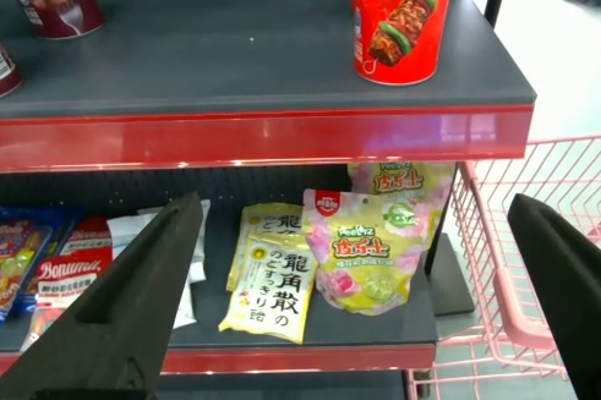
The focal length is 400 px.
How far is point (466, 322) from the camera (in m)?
1.142
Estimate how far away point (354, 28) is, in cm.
38.5
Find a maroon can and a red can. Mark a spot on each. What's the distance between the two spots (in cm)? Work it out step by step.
Maroon can: pixel (64, 18), depth ≈ 37.8 cm
Red can: pixel (399, 25), depth ≈ 27.4 cm
Gap across the image ≈ 30.2 cm
Depth gap = 37.8 - 27.4 = 10.4 cm
Straight-line distance = √(gap across the image² + depth gap²) = √(30.2² + 10.4²) = 31.9 cm
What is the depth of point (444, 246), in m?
1.299
